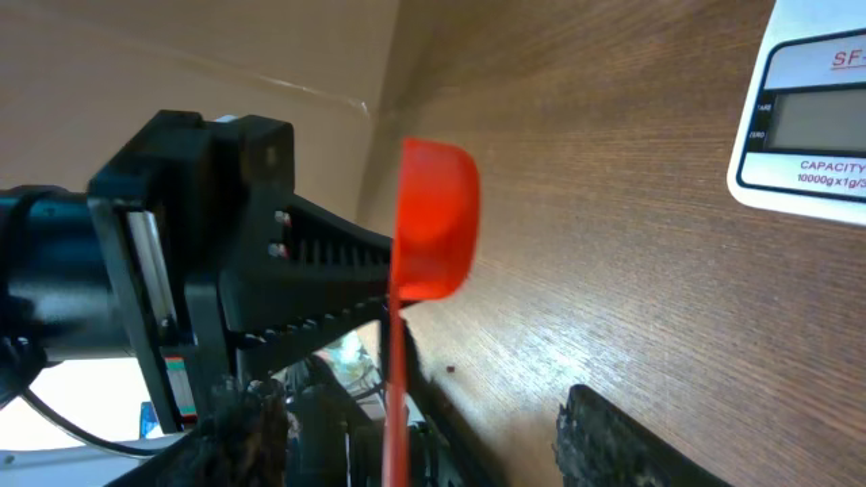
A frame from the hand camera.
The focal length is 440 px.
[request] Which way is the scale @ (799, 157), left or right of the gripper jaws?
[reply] Easy: right.
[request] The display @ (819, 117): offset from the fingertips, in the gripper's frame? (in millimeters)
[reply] Move the gripper 140 mm right, 47 mm up and 91 mm forward.
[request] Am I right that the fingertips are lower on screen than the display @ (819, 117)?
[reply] Yes.
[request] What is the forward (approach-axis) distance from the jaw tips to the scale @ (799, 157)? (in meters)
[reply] Estimated 0.090 m.
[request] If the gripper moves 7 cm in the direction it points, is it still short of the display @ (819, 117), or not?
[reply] Yes
